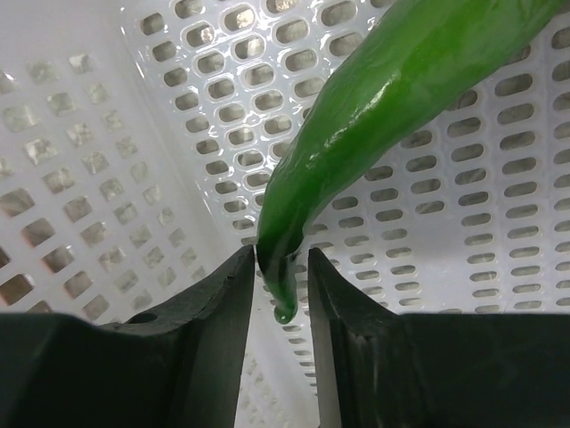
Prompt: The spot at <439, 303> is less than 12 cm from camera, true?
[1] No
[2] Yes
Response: [1] No

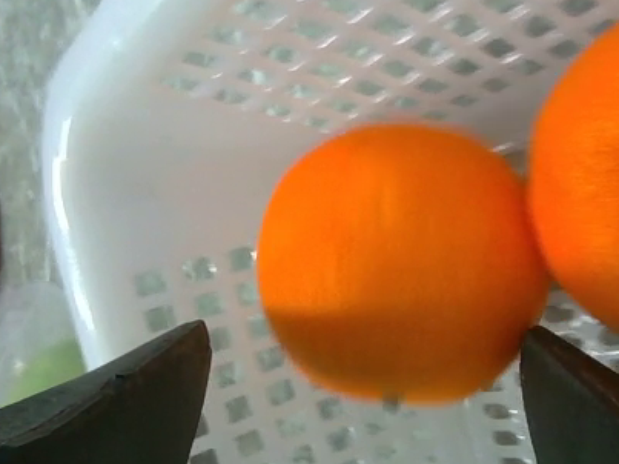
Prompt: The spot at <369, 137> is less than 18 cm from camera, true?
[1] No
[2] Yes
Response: [2] Yes

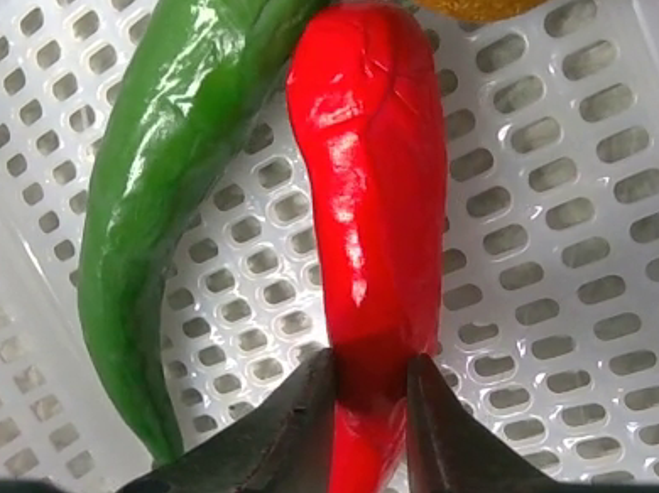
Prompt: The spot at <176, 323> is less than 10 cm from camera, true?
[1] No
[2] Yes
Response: [1] No

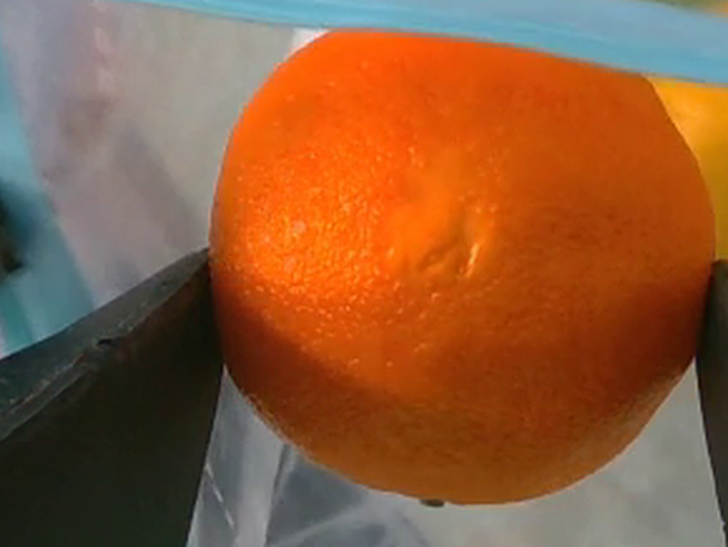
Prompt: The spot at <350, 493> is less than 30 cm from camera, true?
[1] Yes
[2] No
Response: [2] No

